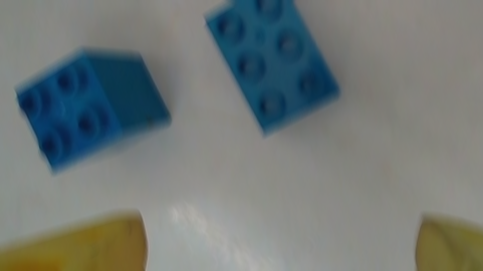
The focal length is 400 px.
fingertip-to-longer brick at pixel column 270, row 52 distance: 0.067 m
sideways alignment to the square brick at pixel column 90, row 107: 0.064 m left
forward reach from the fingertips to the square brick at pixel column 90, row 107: 0.046 m
